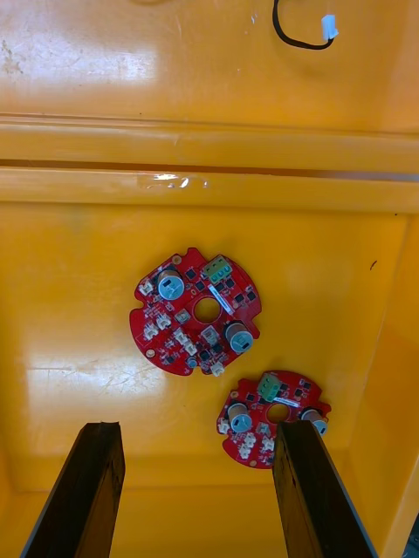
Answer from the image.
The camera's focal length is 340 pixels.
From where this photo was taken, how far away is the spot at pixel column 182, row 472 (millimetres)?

304 millimetres.

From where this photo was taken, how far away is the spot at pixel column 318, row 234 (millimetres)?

232 millimetres.

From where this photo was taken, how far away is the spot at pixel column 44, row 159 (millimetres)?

146 millimetres.

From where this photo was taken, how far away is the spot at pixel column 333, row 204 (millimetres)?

160 millimetres.

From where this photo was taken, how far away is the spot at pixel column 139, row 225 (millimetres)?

222 millimetres.

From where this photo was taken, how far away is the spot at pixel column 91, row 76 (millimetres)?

191 millimetres.

